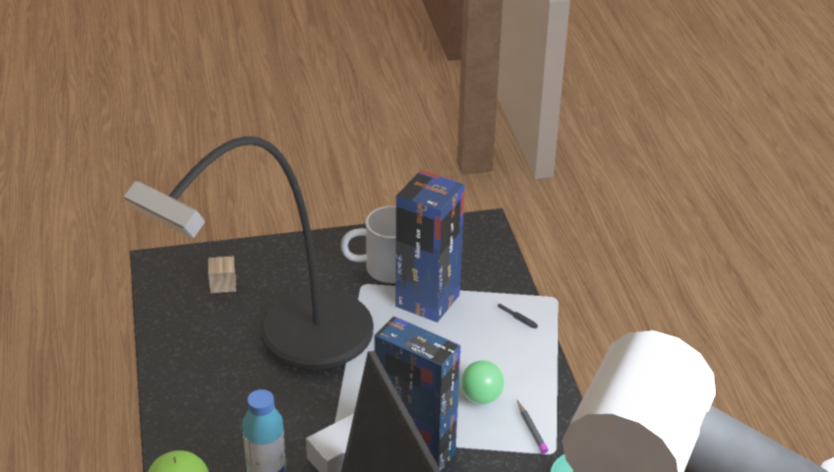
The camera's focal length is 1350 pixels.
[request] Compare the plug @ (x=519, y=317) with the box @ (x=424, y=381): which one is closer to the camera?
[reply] the box
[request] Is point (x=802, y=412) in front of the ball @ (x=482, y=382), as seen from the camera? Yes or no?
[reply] no
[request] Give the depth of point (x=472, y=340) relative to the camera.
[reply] 6.0 feet
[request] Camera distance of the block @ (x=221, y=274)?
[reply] 6.2 feet
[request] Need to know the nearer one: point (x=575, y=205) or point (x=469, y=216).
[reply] point (x=469, y=216)
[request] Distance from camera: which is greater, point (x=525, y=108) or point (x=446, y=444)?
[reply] point (x=525, y=108)
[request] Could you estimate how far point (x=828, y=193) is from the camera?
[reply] 11.7 feet
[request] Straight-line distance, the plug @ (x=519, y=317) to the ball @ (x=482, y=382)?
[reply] 0.6 feet
